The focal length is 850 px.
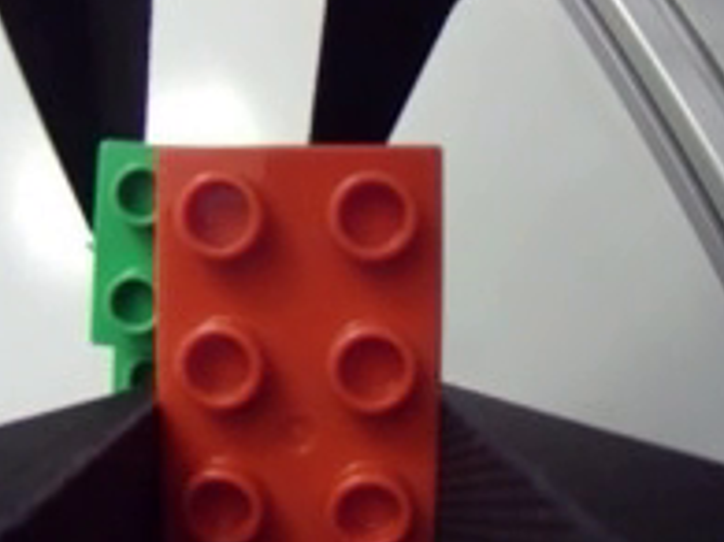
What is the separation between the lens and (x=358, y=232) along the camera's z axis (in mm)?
89

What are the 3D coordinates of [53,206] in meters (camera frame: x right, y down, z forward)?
(-0.123, -0.024, 0.320)

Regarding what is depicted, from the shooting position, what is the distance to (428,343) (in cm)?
9.0

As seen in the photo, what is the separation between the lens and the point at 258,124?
1.076 feet

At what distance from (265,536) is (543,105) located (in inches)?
10.56

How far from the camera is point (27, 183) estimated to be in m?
0.323

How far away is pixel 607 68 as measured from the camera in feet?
1.068

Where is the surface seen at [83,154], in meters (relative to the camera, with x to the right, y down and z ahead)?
(-0.046, -0.019, 0.133)

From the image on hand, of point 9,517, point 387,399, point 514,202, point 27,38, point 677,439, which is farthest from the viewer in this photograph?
point 514,202

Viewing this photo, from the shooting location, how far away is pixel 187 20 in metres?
0.346

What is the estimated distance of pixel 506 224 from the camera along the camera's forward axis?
311 mm

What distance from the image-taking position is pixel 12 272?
1.023 feet

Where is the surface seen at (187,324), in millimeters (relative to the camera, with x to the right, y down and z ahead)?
(-19, 6, 89)

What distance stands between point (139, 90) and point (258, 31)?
7.80 inches

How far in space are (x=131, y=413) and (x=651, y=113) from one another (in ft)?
0.894

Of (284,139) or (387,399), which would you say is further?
(284,139)

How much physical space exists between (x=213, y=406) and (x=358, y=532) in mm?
21

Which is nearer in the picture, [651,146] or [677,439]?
[677,439]

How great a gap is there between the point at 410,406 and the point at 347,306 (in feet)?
0.042

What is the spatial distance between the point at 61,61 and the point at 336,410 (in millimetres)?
73

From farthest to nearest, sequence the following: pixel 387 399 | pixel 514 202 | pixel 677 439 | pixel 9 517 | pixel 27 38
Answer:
1. pixel 514 202
2. pixel 677 439
3. pixel 27 38
4. pixel 387 399
5. pixel 9 517

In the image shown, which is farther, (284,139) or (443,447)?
(284,139)

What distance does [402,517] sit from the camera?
0.087m
